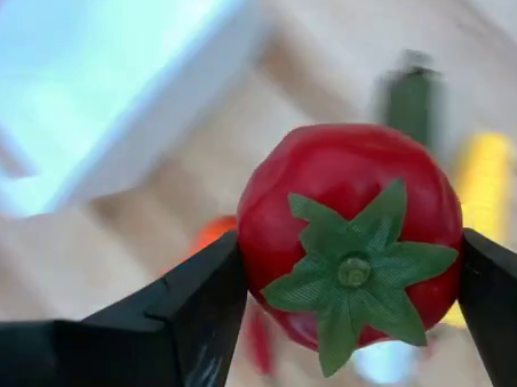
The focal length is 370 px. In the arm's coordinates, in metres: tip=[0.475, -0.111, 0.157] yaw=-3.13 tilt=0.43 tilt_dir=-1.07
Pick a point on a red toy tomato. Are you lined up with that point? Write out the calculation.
Red toy tomato: at (349, 215)
Where the gripper would land: (350, 247)
Gap right in the image: about 0.003 m
Gap up in the image: about 0.011 m
Image right, in the arm's axes = (cos(yaw), sin(yaw)) = (cos(-3.13), sin(-3.13)) = (-1.000, -0.012)
Image up, in the arm's axes = (-sin(yaw), cos(yaw)) = (0.012, -1.000)
Move = gap right * image right + gap up * image up = 0.003 * (-1.000, -0.012) + 0.011 * (0.012, -1.000) = (-0.003, -0.011) m
New position = tip + move = (0.475, -0.111) + (-0.003, -0.011) = (0.472, -0.122) m
Distance to move = sqrt((-0.003)^2 + (-0.011)^2) = 0.011 m
Lined up (within 0.02 m)? 0.011 < 0.02, so yes
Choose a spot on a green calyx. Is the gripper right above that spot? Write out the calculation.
Green calyx: at (349, 279)
Where the gripper would land: (350, 247)
Gap right in the image: about 0.003 m
Gap up in the image: about -0.003 m
Image right, in the arm's axes = (cos(yaw), sin(yaw)) = (cos(-3.13), sin(-3.13)) = (-1.000, -0.012)
Image up, in the arm's axes = (-sin(yaw), cos(yaw)) = (0.012, -1.000)
Move = gap right * image right + gap up * image up = 0.003 * (-1.000, -0.012) + (-0.003) * (0.012, -1.000) = (-0.003, 0.003) m
New position = tip + move = (0.475, -0.111) + (-0.003, 0.003) = (0.472, -0.108) m
Distance to move = sqrt((-0.003)^2 + 0.003^2) = 0.004 m
Lined up (within 0.02 m)? 0.004 < 0.02, so yes
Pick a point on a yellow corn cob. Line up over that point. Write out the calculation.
Yellow corn cob: at (484, 182)
Where the gripper would land: (350, 247)
Gap right in the image: about 0.064 m
Gap up in the image: about 0.023 m
Image right, in the arm's axes = (cos(yaw), sin(yaw)) = (cos(-3.13), sin(-3.13)) = (-1.000, -0.012)
Image up, in the arm's axes = (-sin(yaw), cos(yaw)) = (0.012, -1.000)
Move = gap right * image right + gap up * image up = 0.064 * (-1.000, -0.012) + 0.023 * (0.012, -1.000) = (-0.064, -0.024) m
New position = tip + move = (0.475, -0.111) + (-0.064, -0.024) = (0.411, -0.135) m
Distance to move = sqrt((-0.064)^2 + (-0.024)^2) = 0.068 m
Lined up before the move (within 0.02 m)? 0.068 >= 0.02, so no
